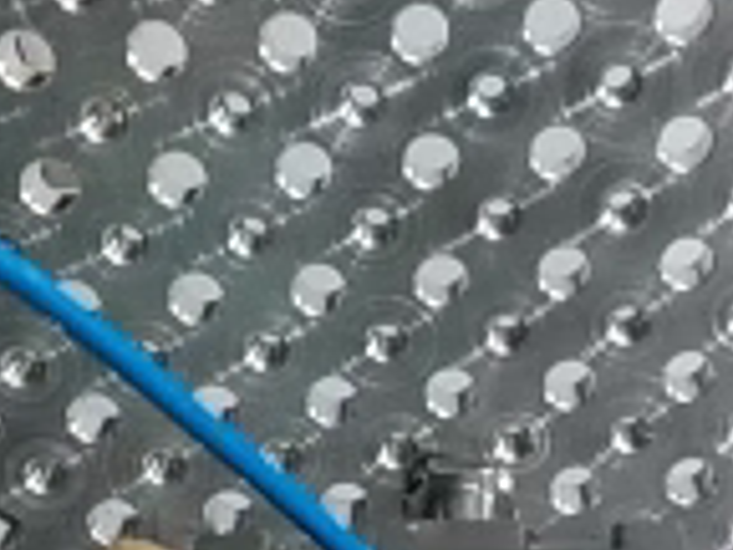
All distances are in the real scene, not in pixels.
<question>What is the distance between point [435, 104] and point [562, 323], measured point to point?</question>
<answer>4.2 cm</answer>
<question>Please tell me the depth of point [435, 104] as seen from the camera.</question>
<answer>23.7 cm</answer>
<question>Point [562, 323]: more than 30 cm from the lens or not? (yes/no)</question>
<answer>no</answer>
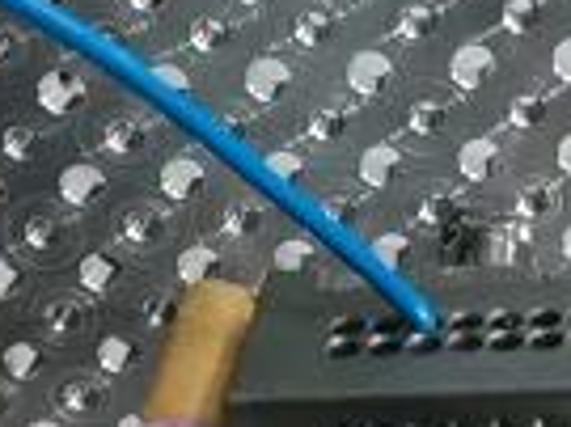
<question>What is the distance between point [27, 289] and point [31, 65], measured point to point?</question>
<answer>5.0 cm</answer>
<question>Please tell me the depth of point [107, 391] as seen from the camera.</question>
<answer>28.7 cm</answer>
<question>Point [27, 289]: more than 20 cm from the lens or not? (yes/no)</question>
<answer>yes</answer>
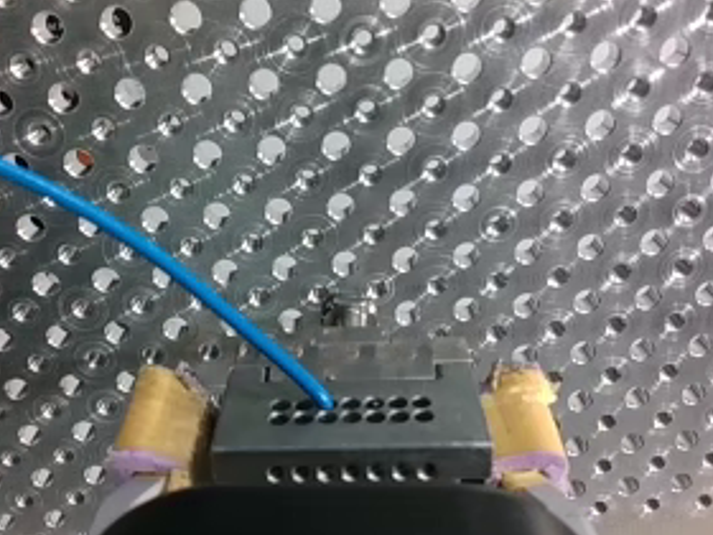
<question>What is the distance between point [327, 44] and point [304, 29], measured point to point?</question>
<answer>0.8 cm</answer>
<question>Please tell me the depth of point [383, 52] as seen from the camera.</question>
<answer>22.5 cm</answer>
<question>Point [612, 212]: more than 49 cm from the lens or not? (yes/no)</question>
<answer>no</answer>
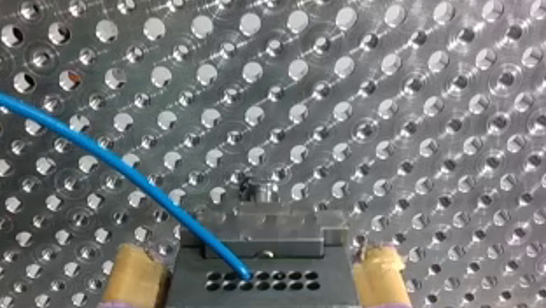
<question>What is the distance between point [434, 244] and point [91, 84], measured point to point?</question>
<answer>18.3 cm</answer>
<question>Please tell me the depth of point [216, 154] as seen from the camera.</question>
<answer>24.7 cm</answer>
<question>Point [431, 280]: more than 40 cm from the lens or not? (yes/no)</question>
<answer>no</answer>
